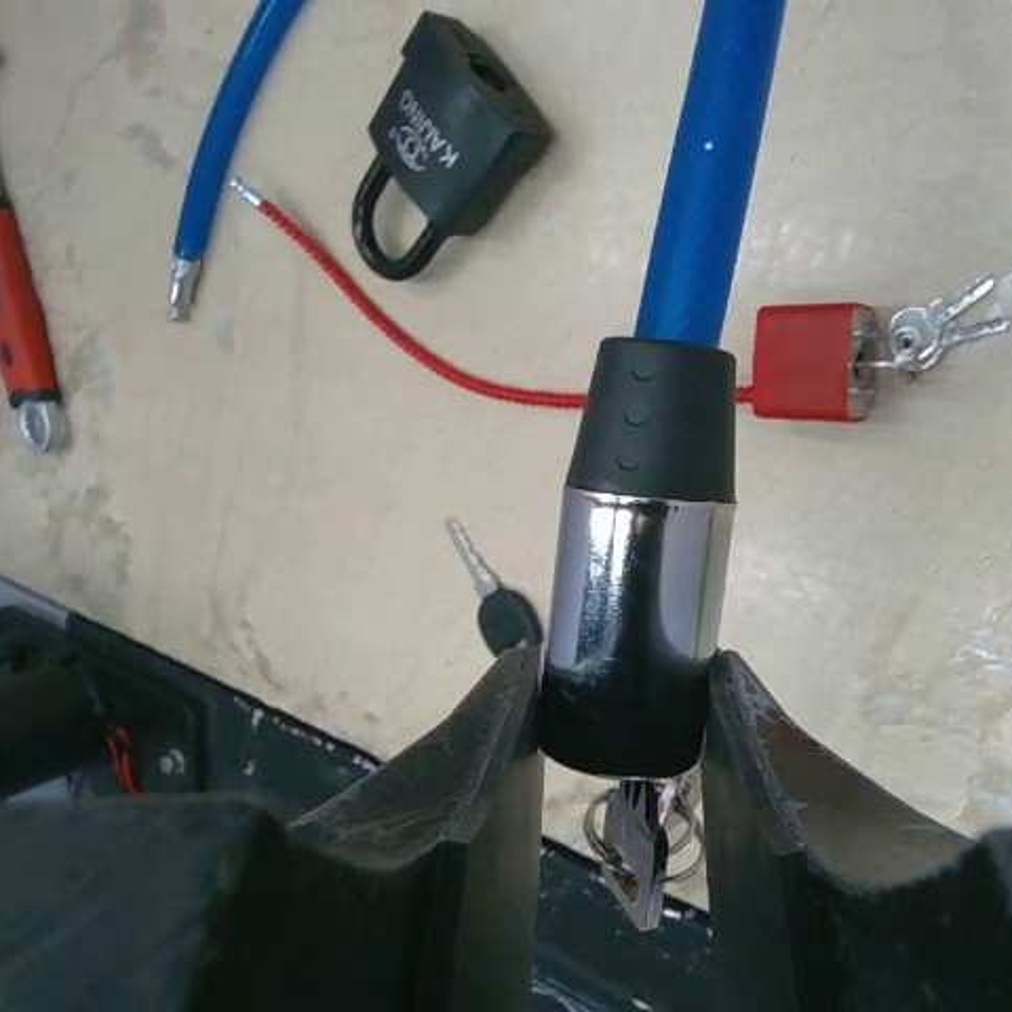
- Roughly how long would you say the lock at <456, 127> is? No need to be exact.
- 9cm
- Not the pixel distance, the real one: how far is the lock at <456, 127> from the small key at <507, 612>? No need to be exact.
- 17cm
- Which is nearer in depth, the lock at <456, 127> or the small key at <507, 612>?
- the lock
